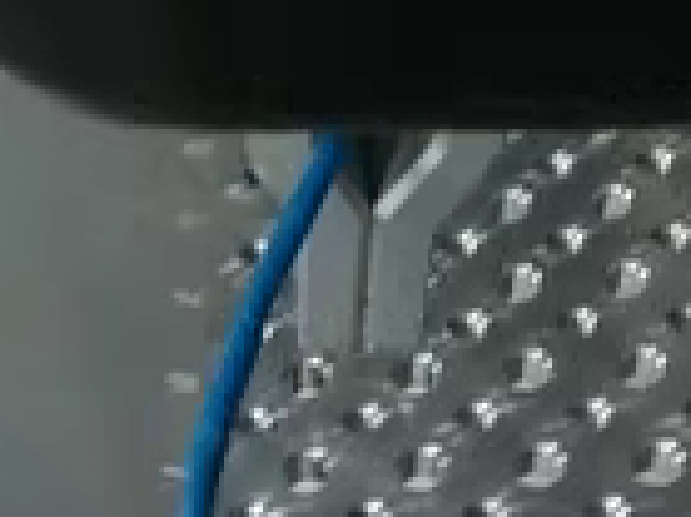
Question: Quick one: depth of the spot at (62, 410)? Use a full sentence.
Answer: The camera sees the spot at (62, 410) at a depth of 27.4 cm.

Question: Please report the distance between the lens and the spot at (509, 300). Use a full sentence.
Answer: From the viewpoint of this photo, the spot at (509, 300) is 28.7 cm away.

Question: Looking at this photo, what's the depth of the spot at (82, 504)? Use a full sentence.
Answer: The distance from the camera to the spot at (82, 504) is 26.1 cm.

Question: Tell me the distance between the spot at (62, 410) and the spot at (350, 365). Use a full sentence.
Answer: The distance of the spot at (62, 410) from the spot at (350, 365) is about 5.4 cm.

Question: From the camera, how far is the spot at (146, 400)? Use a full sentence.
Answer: Relative to the camera, the spot at (146, 400) sits at a depth of 27.6 cm.

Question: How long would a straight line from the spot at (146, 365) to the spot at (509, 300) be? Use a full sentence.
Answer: The distance from the spot at (146, 365) to the spot at (509, 300) is 6.9 cm.

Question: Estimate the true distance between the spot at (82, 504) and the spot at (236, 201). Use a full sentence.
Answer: The direct distance between the spot at (82, 504) and the spot at (236, 201) works out to 7.4 cm.

